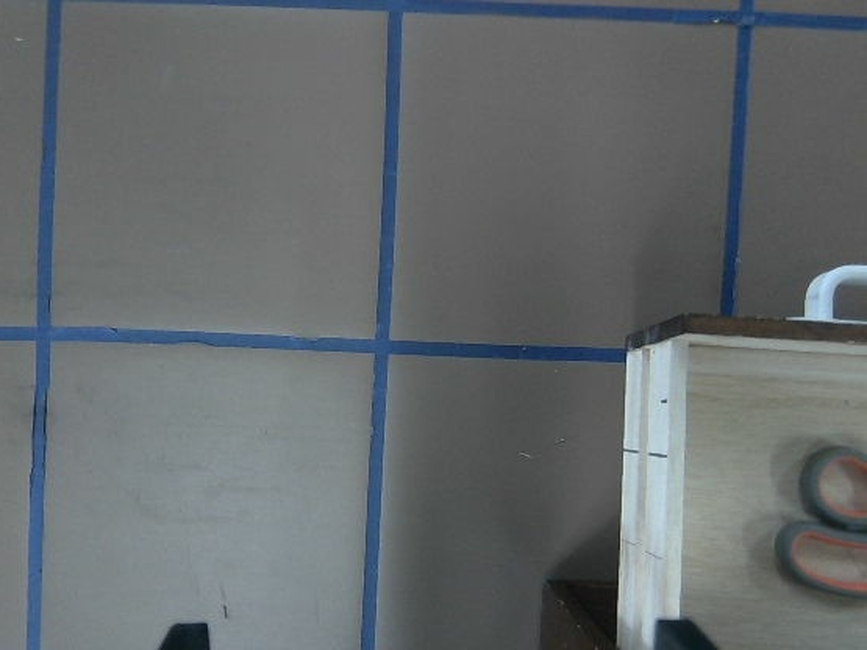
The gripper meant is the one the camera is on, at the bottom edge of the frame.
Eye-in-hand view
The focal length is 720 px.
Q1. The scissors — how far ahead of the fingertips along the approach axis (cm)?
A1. 22.1 cm

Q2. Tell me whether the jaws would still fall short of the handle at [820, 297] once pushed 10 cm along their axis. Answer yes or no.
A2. yes

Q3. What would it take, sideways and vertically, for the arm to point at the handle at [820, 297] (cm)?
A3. right by 21.5 cm, up by 7.6 cm

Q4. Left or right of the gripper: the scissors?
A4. right

